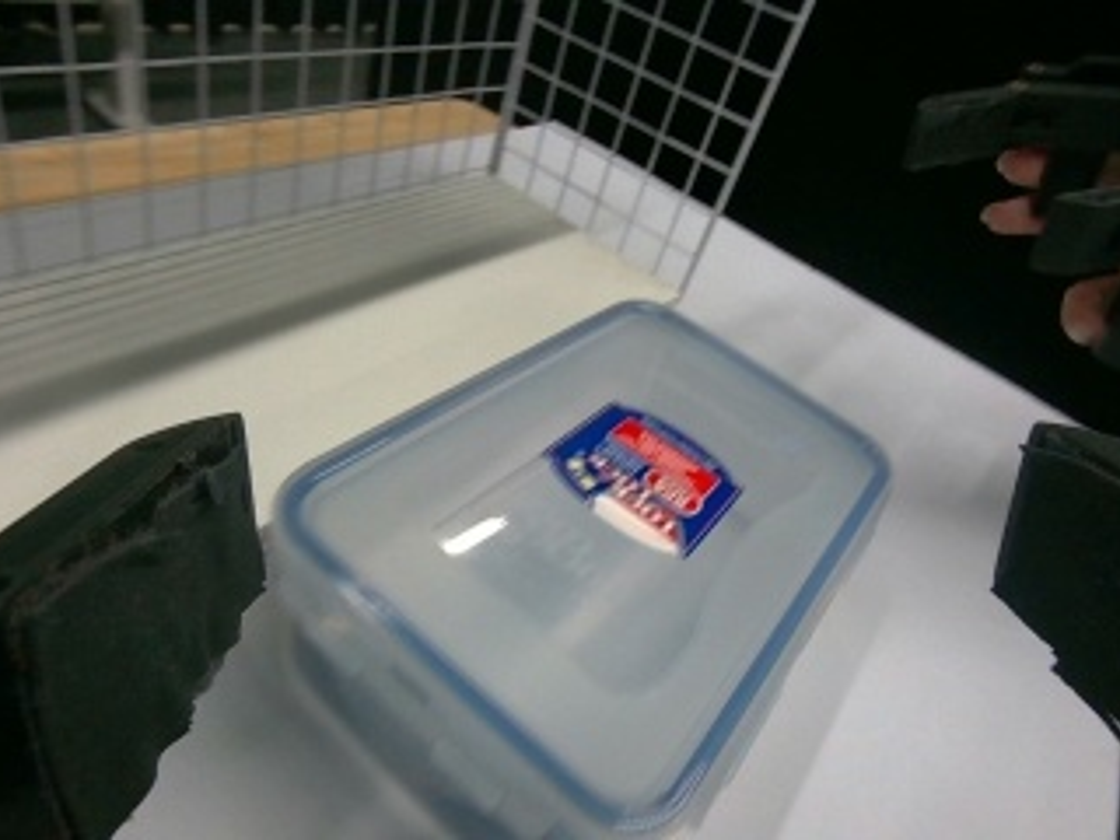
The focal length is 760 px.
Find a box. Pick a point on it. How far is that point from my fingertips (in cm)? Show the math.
Where the fingertips would meet: pixel (621, 471), depth ≈ 11.4 cm
Box: pixel (565, 551), depth ≈ 20.0 cm
Ahead = object depth − fingertip depth = 20.0 − 11.4 = 8.6 cm
Right of the fingertips ≈ -0.7 cm
Down from the fingertips ≈ 2.7 cm
Total distance = √(ahead² + right² + down²) = √(8.6² + (-0.7)² + 2.7²) = 9.0 cm
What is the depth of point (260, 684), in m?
0.219
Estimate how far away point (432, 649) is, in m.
0.169
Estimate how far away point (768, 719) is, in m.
0.259
